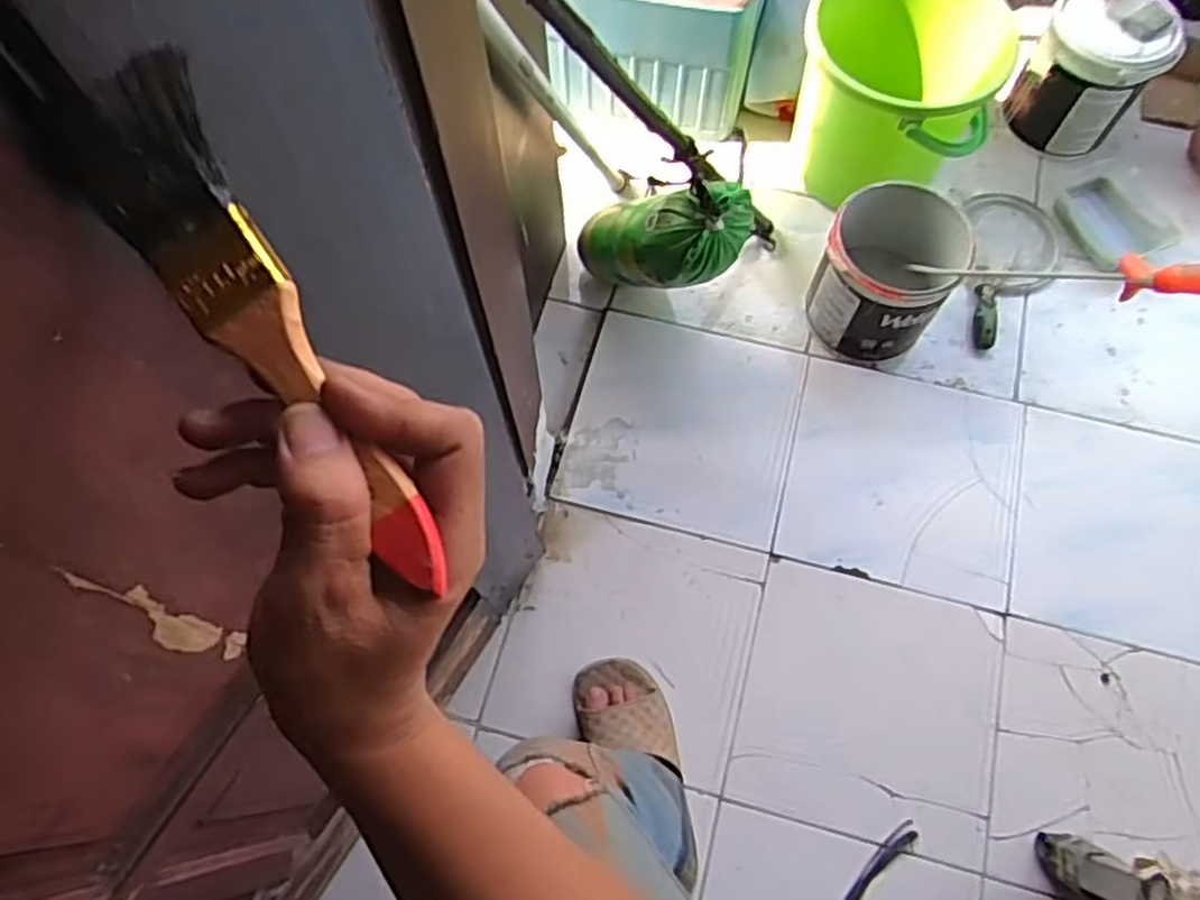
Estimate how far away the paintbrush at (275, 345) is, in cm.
23.2
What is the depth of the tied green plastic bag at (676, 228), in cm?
104.1
